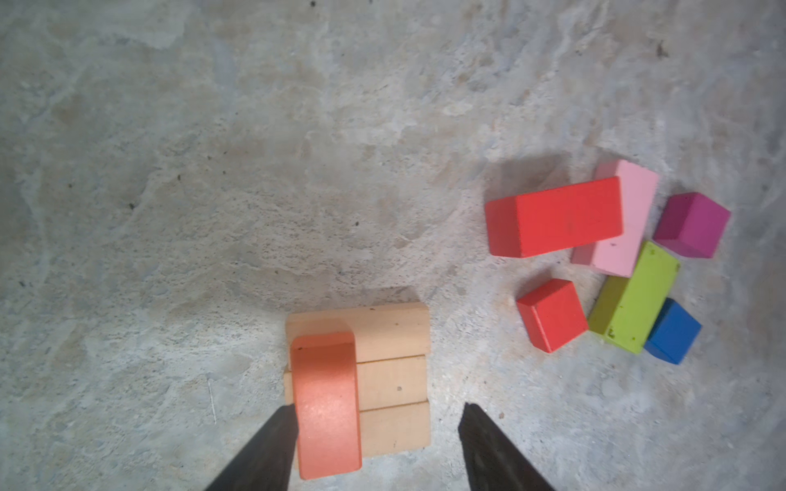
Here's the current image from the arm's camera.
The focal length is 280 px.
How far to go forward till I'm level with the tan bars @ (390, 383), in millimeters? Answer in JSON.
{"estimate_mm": 42}
